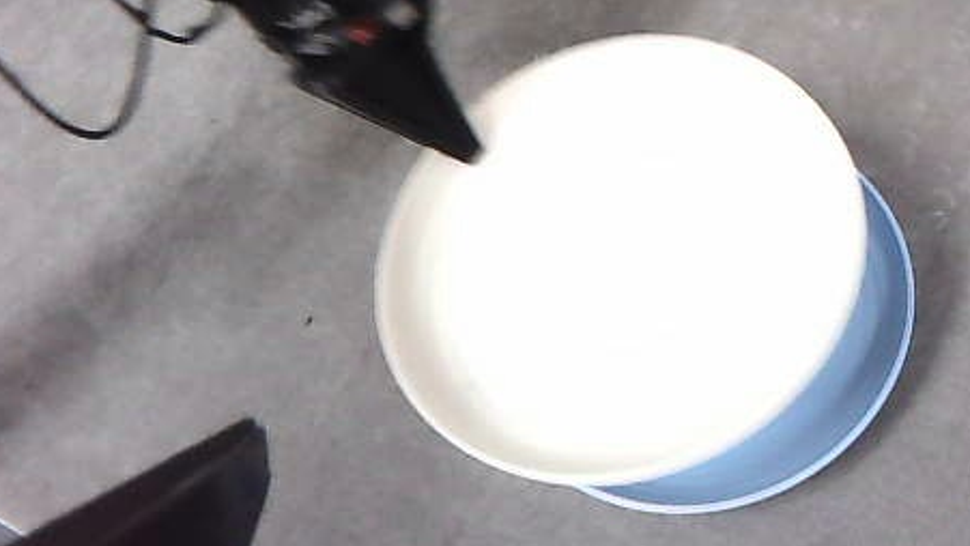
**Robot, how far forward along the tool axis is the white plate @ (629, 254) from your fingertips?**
25.4 centimetres

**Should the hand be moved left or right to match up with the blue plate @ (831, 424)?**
right

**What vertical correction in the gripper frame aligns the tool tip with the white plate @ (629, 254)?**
down 8.4 centimetres

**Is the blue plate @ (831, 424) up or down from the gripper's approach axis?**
down

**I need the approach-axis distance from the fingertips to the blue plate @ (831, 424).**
24.0 centimetres

